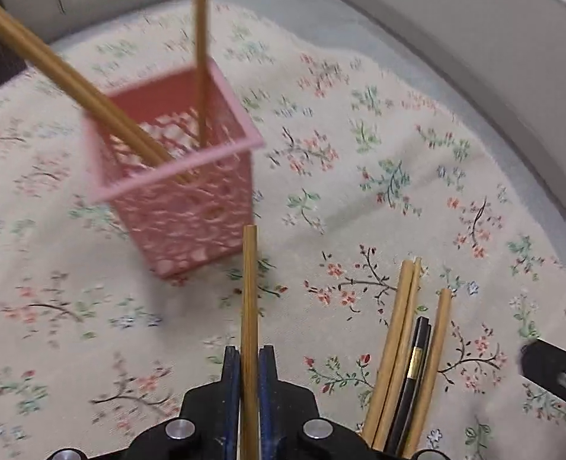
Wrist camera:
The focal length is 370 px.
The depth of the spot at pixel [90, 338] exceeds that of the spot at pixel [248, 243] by 3.4 cm.
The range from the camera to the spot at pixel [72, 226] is 24.0 cm.
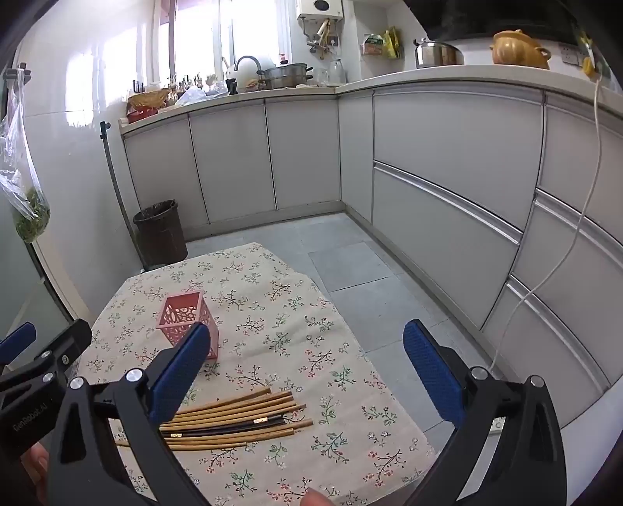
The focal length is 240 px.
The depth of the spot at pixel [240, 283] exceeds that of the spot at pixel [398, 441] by 30.4 cm.
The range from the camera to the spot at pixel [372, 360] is 63.0 cm.
